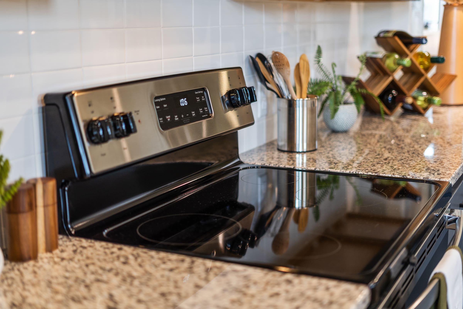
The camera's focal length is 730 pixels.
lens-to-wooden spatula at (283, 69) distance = 2.46 m
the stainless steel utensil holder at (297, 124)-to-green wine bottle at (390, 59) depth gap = 0.57 m
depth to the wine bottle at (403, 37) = 3.13 m
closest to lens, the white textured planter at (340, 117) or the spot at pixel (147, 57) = the spot at pixel (147, 57)
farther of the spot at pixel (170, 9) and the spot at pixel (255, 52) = the spot at pixel (255, 52)
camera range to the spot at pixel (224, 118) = 2.22 m
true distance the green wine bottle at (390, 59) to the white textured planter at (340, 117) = 0.45 m
